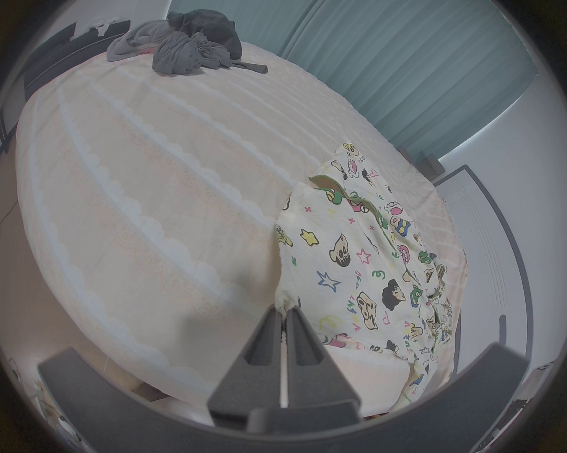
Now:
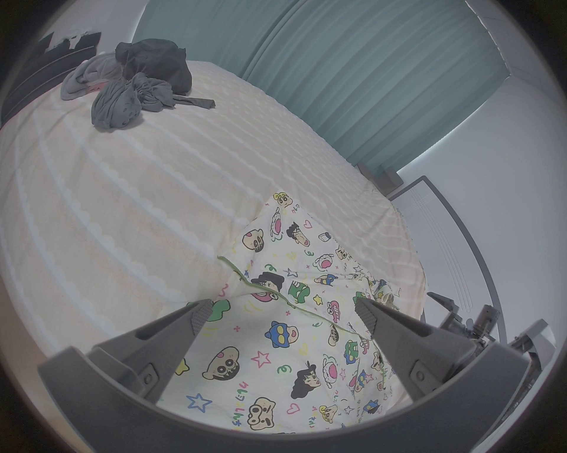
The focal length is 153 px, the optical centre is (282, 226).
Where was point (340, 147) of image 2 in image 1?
[381, 129]
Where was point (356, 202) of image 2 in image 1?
[403, 179]
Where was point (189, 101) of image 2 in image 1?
[243, 65]
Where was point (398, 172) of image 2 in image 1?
[439, 159]
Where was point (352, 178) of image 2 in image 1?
[396, 158]
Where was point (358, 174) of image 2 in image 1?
[401, 156]
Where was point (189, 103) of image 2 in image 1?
[243, 67]
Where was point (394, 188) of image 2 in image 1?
[436, 175]
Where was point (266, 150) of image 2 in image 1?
[321, 113]
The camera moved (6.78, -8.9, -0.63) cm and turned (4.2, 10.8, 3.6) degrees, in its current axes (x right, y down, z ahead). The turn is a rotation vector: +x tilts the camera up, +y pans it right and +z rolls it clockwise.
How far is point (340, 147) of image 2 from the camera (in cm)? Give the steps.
Same point in image 1: (381, 129)
Lens distortion: too large to triangulate
Depth by eye ≈ 133.9 cm
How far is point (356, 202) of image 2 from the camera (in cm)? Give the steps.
Same point in image 1: (403, 179)
Lens distortion: too large to triangulate
Depth by eye ≈ 70.2 cm
